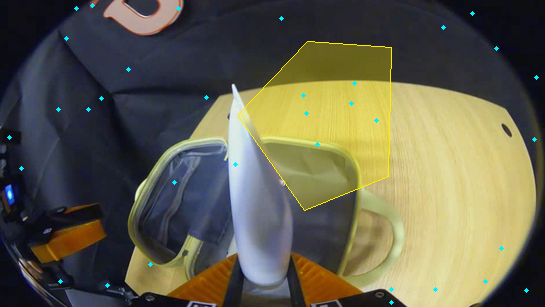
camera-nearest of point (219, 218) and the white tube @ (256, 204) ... The white tube @ (256, 204)
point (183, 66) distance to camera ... 457 millimeters
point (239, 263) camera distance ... 110 millimeters
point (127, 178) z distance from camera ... 615 millimeters
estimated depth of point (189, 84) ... 532 millimeters
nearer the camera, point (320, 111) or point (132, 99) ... Point (320, 111)
